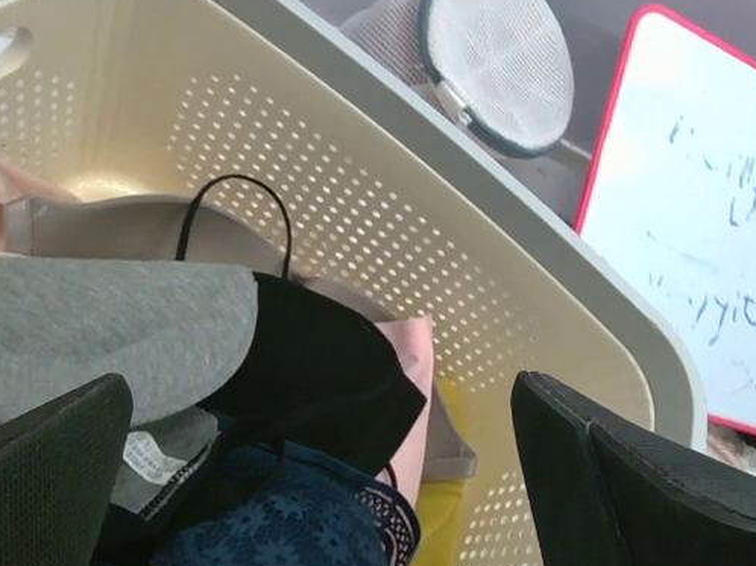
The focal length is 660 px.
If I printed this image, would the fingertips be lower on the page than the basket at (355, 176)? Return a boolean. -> True.
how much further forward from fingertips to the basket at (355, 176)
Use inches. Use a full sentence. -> Along the gripper's pointing direction, the basket at (355, 176) lies ahead of the fingertips by 7.9 in.
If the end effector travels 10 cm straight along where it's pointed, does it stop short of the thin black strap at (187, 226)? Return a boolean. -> True
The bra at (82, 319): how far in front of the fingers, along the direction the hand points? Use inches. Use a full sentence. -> The forward offset of the bra at (82, 319) from the gripper's fingertips along the approach axis is 2.8 in.
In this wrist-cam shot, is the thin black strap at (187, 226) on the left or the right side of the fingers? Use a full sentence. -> Aligning the TCP with the thin black strap at (187, 226) requires a shift to the left.
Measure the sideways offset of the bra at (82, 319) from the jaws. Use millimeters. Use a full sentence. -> The TCP must translate sideways to align with the bra at (82, 319), by 92 mm left.
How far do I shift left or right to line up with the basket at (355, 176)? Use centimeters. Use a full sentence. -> The left/right gap between the gripper fingers and the basket at (355, 176) measures 1.1 cm right.
